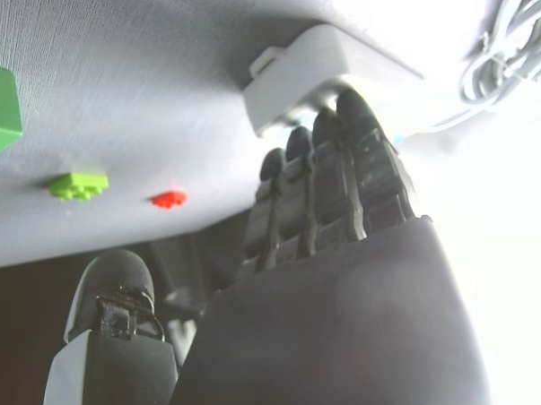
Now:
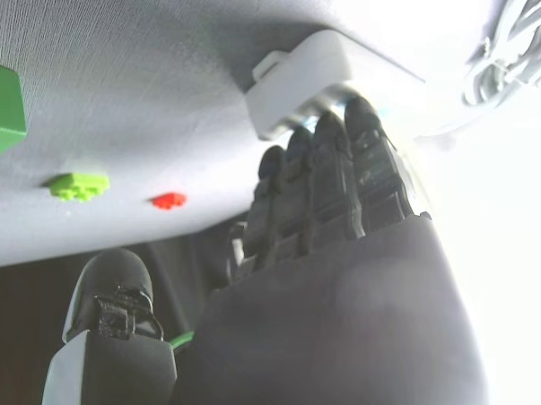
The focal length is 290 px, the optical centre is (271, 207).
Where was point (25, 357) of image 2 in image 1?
[28, 356]
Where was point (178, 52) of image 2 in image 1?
[173, 50]
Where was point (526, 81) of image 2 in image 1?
[525, 76]
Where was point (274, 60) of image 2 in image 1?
[271, 56]
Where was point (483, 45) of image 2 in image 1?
[481, 39]
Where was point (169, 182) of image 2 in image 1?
[168, 181]
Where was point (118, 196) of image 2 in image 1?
[118, 196]
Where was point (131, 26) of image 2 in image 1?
[126, 24]
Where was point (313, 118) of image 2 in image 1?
[311, 115]
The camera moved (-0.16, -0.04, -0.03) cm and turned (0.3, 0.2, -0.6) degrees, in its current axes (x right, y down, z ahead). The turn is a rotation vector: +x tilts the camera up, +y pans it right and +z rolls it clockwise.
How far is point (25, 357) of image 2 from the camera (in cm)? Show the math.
Same point in image 1: (28, 356)
Lens distortion: small
Without the rotation = (28, 356) rotated by (-0.3, -0.2, 0.6) degrees = (24, 356)
Disparity in x = 24 - 25 = -1 px, too small to triangulate
Estimated depth ~ 45.9 cm
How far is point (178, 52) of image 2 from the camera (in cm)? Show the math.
Same point in image 1: (173, 50)
Lens distortion: small
Without the rotation = (173, 50) rotated by (-0.3, -0.2, 0.6) degrees = (174, 51)
Disparity in x = 174 - 178 = -4 px, too small to triangulate
Estimated depth ~ 12.8 cm
